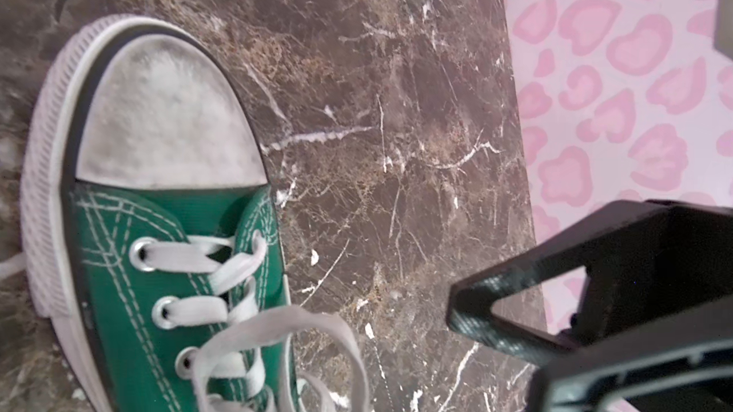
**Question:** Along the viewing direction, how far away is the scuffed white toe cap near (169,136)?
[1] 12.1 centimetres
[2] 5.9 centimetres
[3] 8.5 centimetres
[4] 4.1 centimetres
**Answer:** 1

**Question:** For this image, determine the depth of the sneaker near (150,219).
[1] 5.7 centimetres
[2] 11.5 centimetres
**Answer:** 2

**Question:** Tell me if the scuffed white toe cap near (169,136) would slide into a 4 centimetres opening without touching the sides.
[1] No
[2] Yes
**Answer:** 1

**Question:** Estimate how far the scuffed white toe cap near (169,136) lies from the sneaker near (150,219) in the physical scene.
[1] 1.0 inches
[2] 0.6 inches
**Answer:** 1

